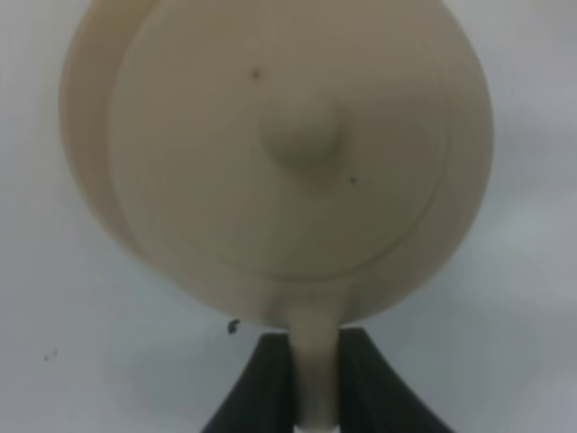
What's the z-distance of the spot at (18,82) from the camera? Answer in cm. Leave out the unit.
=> 16.0
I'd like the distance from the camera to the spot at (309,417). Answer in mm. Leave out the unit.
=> 107
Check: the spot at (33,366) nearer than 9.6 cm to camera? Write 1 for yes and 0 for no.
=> 0
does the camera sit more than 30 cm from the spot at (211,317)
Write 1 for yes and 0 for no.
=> 0
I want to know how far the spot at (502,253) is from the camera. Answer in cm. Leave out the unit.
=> 20.3
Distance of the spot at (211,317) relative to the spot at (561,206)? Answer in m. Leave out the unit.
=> 0.136
